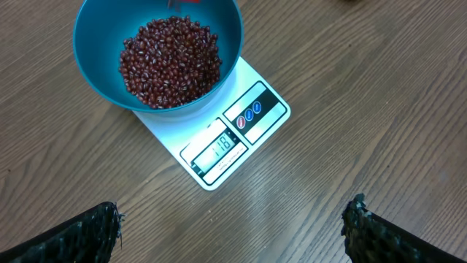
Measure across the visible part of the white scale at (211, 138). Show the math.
Actual span ≈ 15.2 cm
Opposite edges: (171, 154), (258, 73)
Span in pixels = sqrt((258 - 171)^2 + (154 - 73)^2) = 119 px
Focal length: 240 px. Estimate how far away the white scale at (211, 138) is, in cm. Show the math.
Distance from the camera = focal length * actual span / span in pixels = 240 * 15.2 / 119 = 30.7 cm
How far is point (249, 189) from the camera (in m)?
0.304
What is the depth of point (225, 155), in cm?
29.5
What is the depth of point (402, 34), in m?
0.359
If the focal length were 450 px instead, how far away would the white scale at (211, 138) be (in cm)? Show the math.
Distance from the camera = focal length * actual span / span in pixels = 450 * 15.2 / 119 = 57.5 cm
